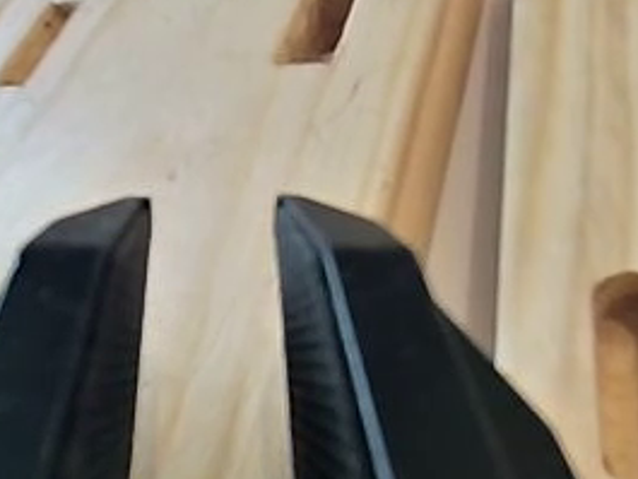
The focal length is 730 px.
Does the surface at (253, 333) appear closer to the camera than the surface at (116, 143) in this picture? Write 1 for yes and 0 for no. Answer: 1
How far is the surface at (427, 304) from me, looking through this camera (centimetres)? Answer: 7.8cm.
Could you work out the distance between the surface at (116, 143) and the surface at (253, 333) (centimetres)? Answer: 6.2cm.
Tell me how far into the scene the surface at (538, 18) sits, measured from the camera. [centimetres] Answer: 14.8cm.
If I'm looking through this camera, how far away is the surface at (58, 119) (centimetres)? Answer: 16.4cm.
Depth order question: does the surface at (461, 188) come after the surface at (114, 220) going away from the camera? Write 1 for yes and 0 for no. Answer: 1
